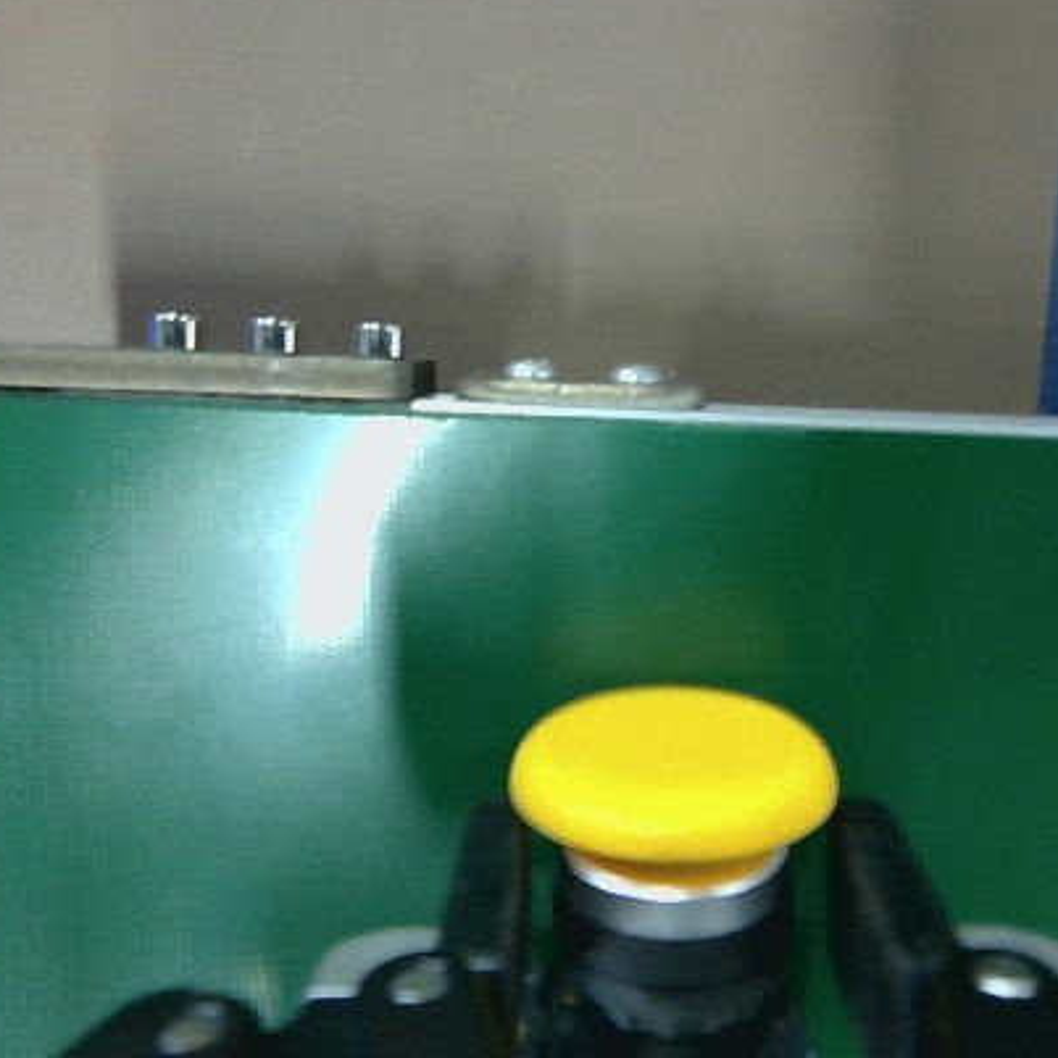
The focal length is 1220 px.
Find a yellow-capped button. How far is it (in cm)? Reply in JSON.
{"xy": [672, 761], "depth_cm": 14.9}
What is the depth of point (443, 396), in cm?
16.8
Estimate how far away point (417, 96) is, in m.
0.23
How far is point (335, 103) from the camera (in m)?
0.23
